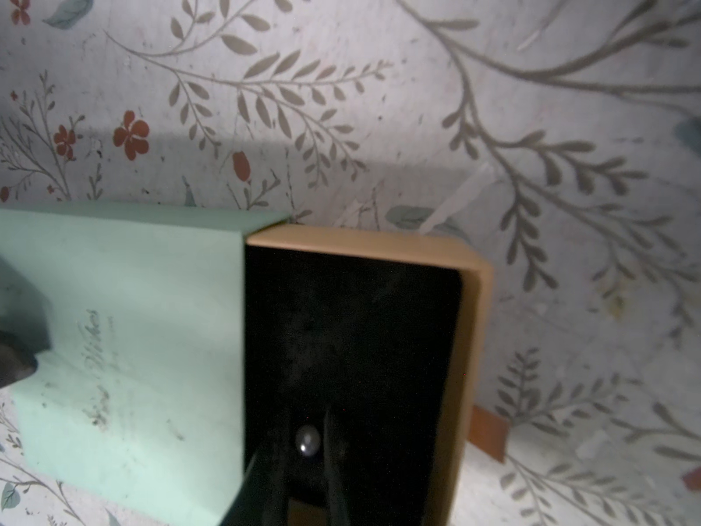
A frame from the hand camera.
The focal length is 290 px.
[request] The surface at (315, 470) nearer to the lens than the surface at (625, 361)?
[reply] yep
[request] How far from the surface at (276, 81) is the surface at (44, 41)?
[reply] My estimate is 4.0 inches.
[request] Camera-to-surface at (44, 41) range?
[reply] About 3.9 inches from the camera.
[request] Give the depth of the surface at (249, 89) relative to the camera.
[reply] About 3.6 inches.
